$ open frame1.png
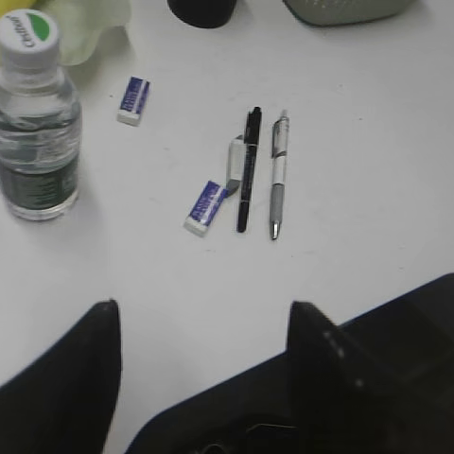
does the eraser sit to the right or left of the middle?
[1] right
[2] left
[2] left
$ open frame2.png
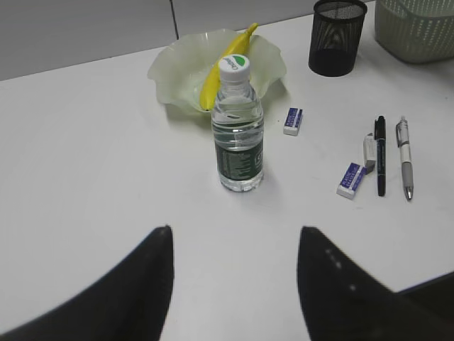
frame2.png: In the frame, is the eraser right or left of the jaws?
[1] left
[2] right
[2] right
